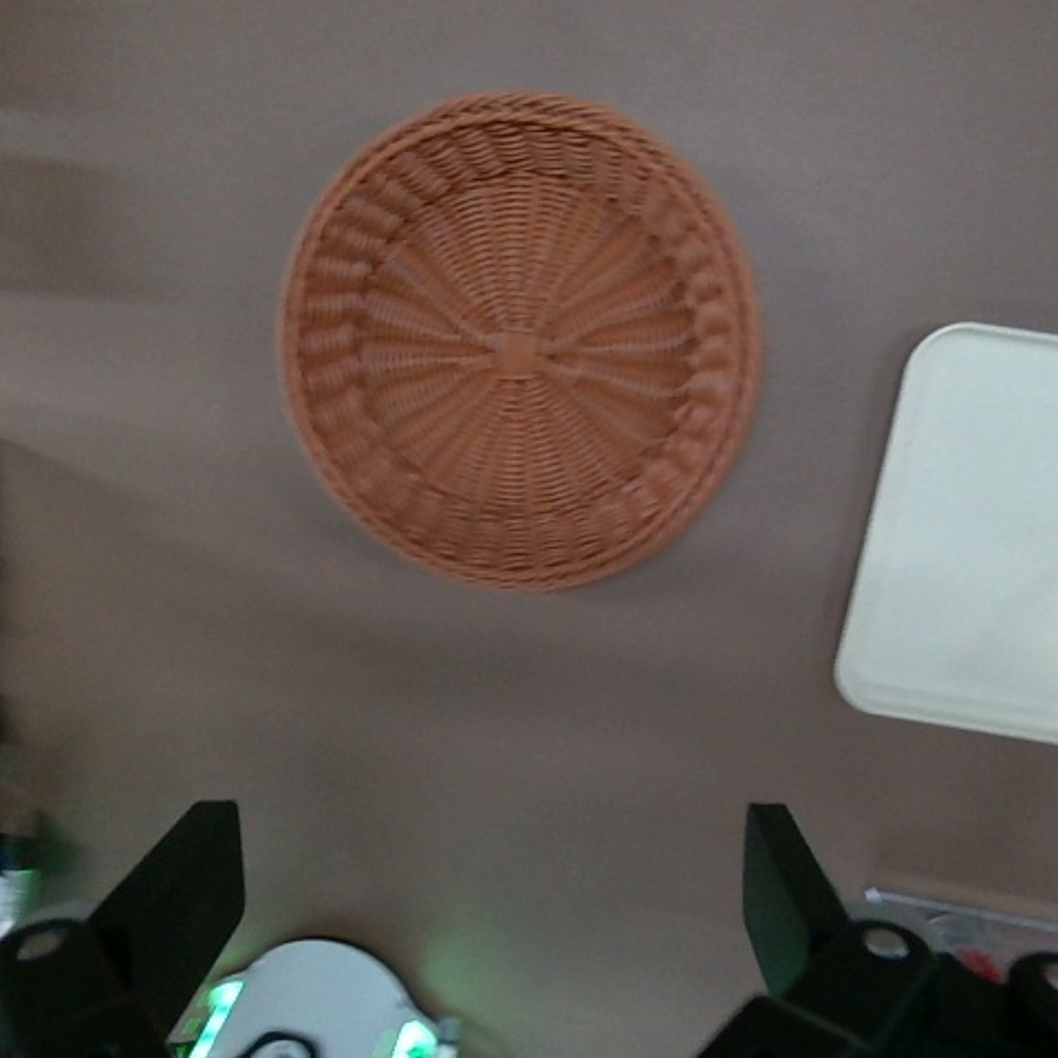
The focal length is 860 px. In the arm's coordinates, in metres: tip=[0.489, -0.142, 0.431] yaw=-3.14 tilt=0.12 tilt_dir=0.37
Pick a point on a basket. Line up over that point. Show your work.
Basket: at (521, 340)
Spot straight below the gripper: (610, 490)
Error right in the image ≈ -0.058 m
Error up in the image ≈ 0.096 m
Image right, in the arm's axes = (cos(yaw), sin(yaw)) = (cos(-3.14), sin(-3.14)) = (-1.000, -0.002)
Image up, in the arm's axes = (-sin(yaw), cos(yaw)) = (0.002, -1.000)
Move = error right × image right + error up × image up = -0.058 × (-1.000, -0.002) + 0.096 × (0.002, -1.000) = (0.058, -0.096) m
Goal = tip + move = (0.489, -0.142) + (0.058, -0.096) = (0.547, -0.238) m
Distance to move = √(0.058² + (-0.096)²) = 0.112 m
Lined up before moving (within 0.02 m)? 0.112 ≥ 0.02, so no
